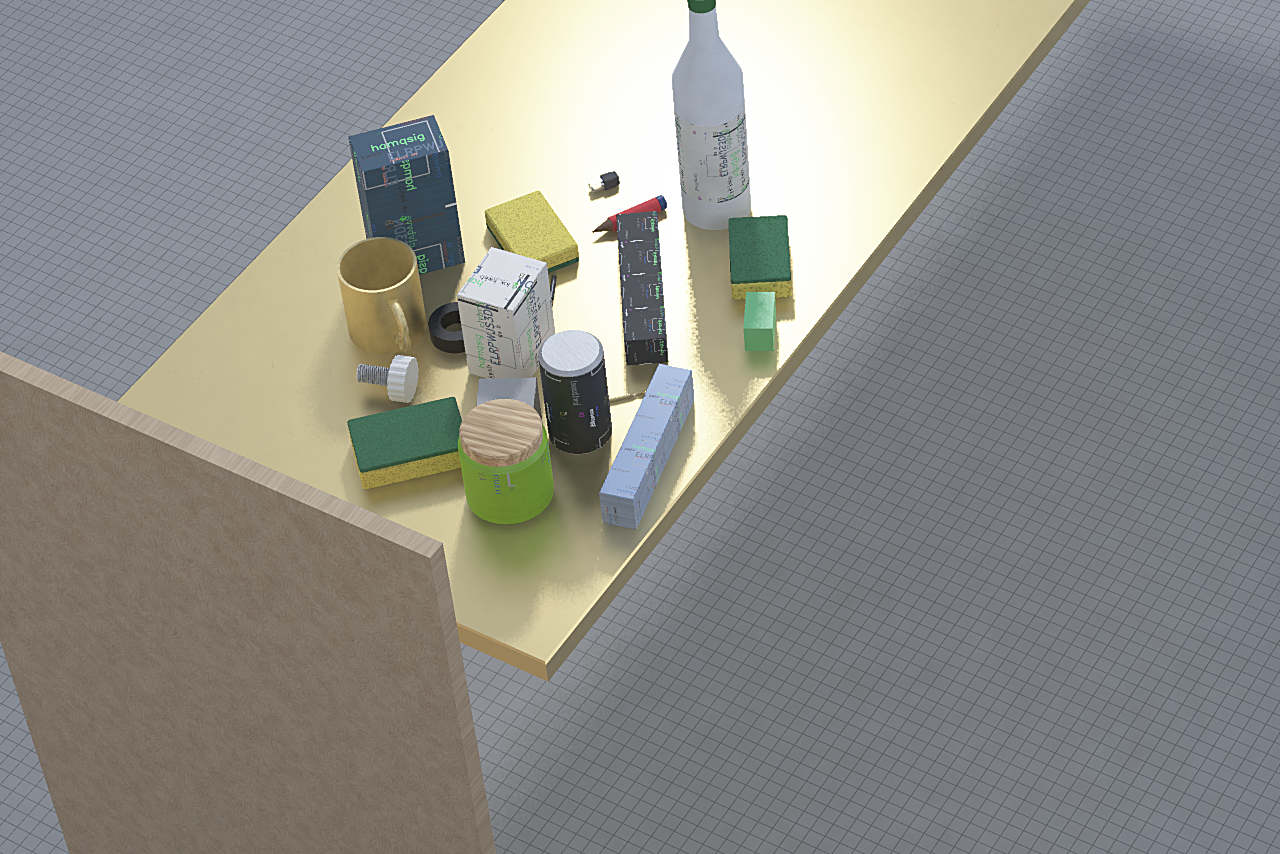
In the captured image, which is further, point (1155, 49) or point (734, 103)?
point (1155, 49)

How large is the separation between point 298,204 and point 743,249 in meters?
1.561

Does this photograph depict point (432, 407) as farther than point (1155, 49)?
No

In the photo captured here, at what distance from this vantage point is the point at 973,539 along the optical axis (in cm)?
445.6

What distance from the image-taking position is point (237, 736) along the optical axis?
3367 millimetres

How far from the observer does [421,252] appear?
11.846 feet

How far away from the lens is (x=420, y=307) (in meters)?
3.545

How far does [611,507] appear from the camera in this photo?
3.342 metres

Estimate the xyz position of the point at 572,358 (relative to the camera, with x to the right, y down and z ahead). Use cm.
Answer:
(-6.7, -6.8, 335.6)

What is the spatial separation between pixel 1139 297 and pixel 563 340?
5.191ft

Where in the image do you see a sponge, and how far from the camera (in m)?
[759, 255], 3.573 m

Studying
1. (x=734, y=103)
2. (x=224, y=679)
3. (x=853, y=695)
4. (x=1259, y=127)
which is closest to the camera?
(x=224, y=679)

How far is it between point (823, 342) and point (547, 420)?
135.9 centimetres

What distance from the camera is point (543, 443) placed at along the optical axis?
10.935ft

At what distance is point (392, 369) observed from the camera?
347.3 centimetres

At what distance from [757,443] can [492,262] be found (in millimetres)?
1192

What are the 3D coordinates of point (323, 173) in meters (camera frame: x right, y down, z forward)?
(-0.476, -0.381, 5.051)

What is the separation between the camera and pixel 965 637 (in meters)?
4.341
